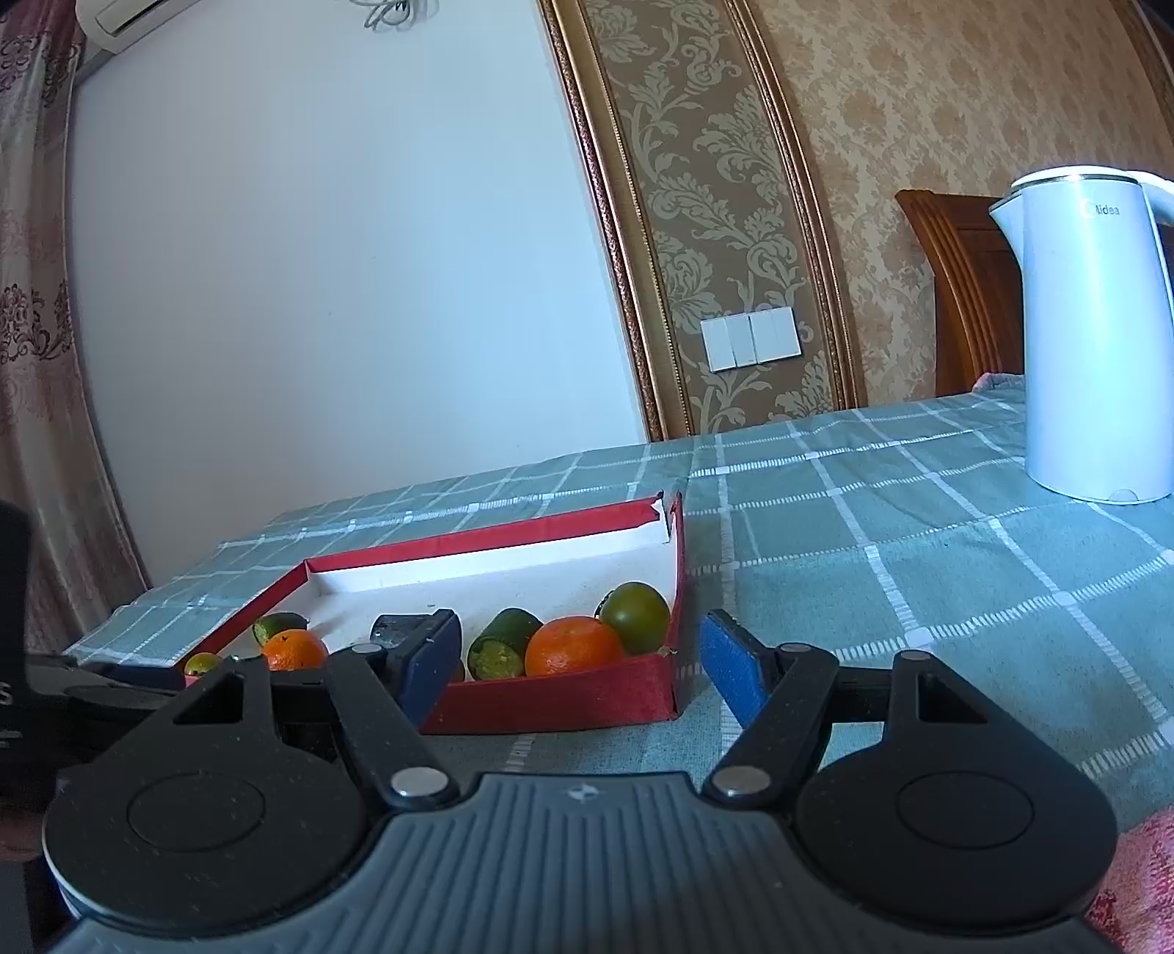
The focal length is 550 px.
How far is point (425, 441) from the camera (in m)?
0.990
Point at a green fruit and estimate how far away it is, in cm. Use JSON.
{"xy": [633, 610], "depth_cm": 25.3}
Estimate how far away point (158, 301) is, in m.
0.877
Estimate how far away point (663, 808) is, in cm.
5.1
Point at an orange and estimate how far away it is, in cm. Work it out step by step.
Pixel: (572, 643)
Opposite edges: (526, 650), (618, 637)
Size in the image = √((618 − 526)² + (650 − 637)²) = 93 px
Physical size ≈ 4.2 cm
Depth = focal length × physical size ÷ size in the image = 550 × 4.2 ÷ 93 = 24.8 cm
